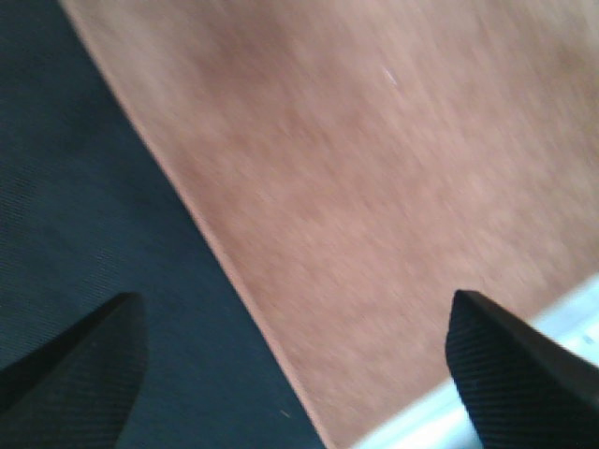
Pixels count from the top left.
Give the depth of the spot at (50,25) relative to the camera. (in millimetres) Approx. 230 millimetres
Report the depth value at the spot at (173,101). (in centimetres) Approx. 24.5 centimetres
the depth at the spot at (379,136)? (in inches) Approx. 10.4 inches
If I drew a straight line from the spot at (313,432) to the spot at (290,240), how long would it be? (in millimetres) Approx. 125 millimetres
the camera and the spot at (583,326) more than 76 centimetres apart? No
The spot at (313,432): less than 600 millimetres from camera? Yes
